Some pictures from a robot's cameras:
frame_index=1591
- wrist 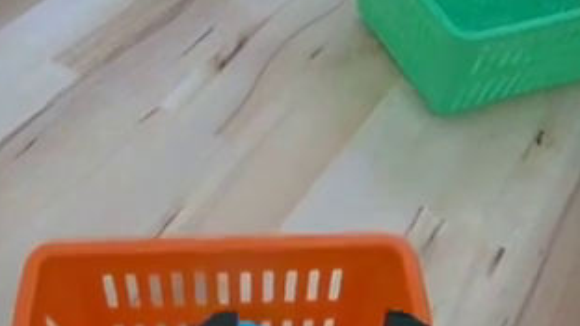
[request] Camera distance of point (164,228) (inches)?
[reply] 9.7
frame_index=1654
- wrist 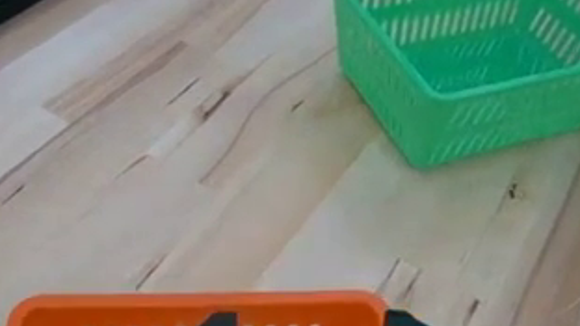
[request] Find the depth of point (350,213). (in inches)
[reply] 11.1
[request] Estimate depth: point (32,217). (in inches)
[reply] 10.4
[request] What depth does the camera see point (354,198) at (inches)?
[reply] 11.3
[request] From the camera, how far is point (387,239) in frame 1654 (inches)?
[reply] 10.7
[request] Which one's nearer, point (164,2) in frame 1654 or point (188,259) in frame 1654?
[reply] point (188,259) in frame 1654
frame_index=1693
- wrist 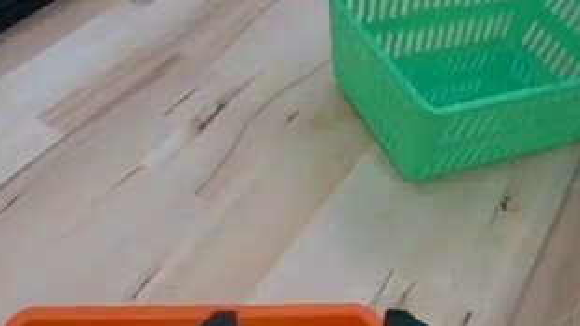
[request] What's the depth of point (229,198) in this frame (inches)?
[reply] 11.3
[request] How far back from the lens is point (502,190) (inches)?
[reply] 12.1
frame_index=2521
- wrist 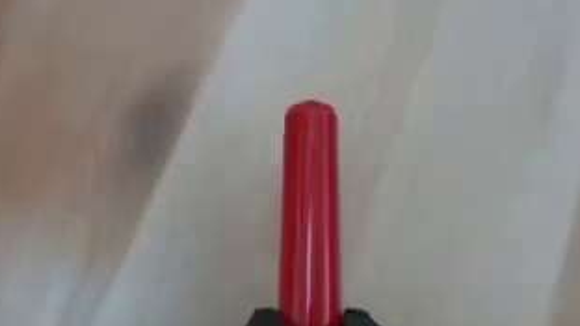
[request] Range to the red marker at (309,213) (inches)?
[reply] 3.9
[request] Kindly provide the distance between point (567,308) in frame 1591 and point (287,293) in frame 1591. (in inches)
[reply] 4.6
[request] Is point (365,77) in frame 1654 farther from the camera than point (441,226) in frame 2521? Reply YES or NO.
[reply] YES.
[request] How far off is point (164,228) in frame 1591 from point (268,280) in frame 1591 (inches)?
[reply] 3.0
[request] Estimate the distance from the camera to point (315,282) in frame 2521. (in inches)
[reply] 3.7
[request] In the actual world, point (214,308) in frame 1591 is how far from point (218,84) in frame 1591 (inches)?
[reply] 5.7
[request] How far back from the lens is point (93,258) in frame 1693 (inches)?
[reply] 10.1
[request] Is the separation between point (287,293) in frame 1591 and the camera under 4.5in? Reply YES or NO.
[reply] NO.
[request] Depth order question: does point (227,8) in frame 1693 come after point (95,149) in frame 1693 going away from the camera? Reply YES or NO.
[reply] YES.
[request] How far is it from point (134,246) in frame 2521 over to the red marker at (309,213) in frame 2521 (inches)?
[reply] 1.7
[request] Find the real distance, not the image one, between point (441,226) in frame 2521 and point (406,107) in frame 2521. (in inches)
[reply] 1.1
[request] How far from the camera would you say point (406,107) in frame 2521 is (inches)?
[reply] 5.7
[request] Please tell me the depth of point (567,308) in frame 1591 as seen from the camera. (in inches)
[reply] 9.1
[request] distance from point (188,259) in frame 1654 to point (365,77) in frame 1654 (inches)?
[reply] 5.3
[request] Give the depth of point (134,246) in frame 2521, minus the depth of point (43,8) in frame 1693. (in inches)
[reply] -10.4
